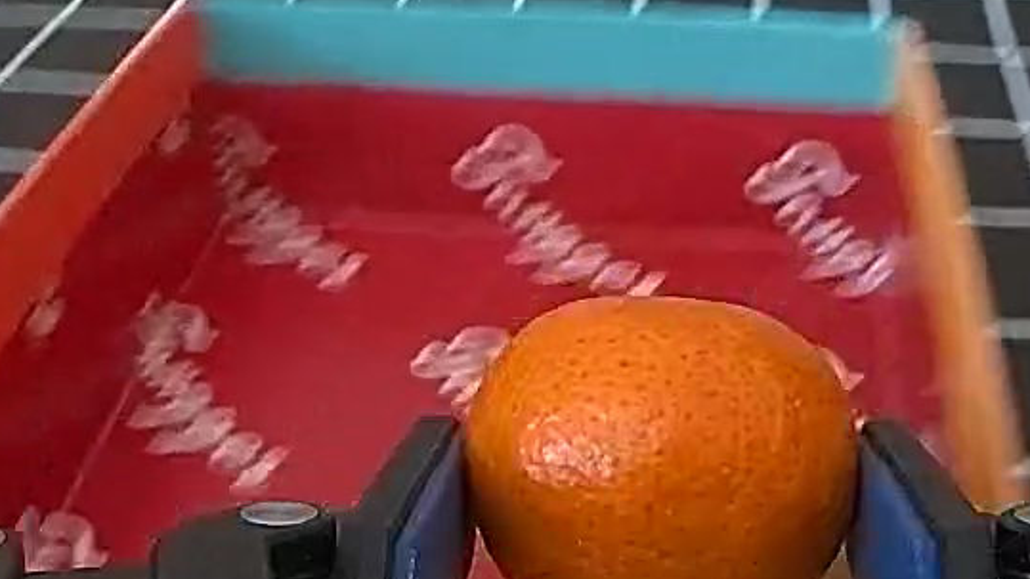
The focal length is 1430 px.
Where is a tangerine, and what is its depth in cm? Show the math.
Location: (660, 457)
Opposite edges: (467, 475), (855, 475)
Span in the image = 855 - 467 = 388 px
True span: about 3.6 cm
Depth = focal length * true span / span in the image = 1430 * 3.6 / 388 = 13.3 cm
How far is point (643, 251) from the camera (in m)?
0.333
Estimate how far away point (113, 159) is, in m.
0.280
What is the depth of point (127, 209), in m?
0.285
